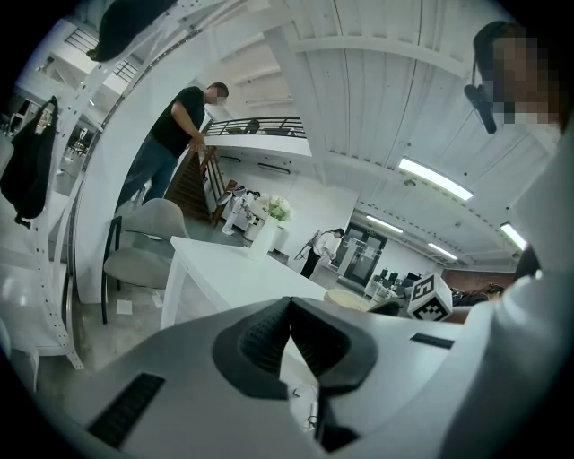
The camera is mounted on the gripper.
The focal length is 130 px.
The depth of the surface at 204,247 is 0.5 m.
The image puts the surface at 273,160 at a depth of 3.9 m.
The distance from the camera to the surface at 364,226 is 4.3 m.
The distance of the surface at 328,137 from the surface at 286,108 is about 2.6 m.
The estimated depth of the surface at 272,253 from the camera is 3.5 m.
